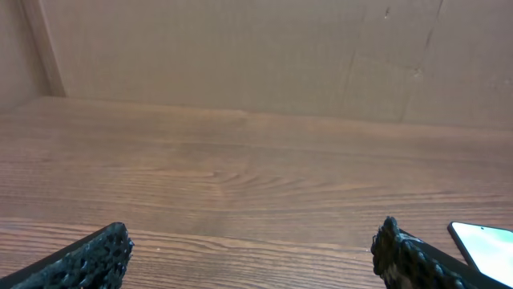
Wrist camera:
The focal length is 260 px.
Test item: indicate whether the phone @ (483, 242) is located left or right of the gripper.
Right.
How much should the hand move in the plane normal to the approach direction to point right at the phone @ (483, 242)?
Right 0.268 metres / down 0.165 metres.
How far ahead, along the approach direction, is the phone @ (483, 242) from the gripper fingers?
0.153 metres.
